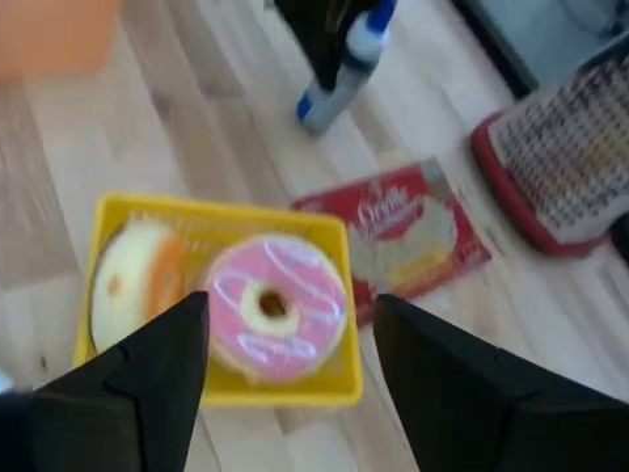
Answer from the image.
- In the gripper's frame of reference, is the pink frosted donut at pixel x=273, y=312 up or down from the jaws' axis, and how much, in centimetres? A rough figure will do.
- down by 7 cm
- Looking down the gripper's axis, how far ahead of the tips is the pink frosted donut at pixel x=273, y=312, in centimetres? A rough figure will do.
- 11 cm
